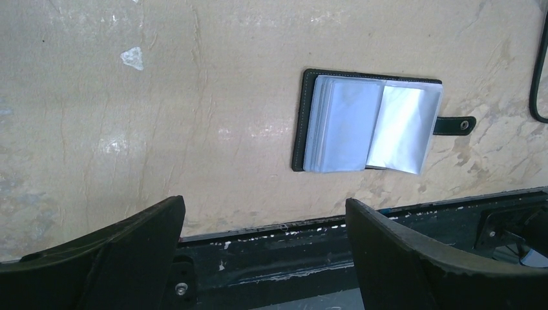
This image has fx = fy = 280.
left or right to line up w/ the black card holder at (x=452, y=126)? I'd say right.
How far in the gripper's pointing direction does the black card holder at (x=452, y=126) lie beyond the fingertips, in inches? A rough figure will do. 6 inches from the fingertips.
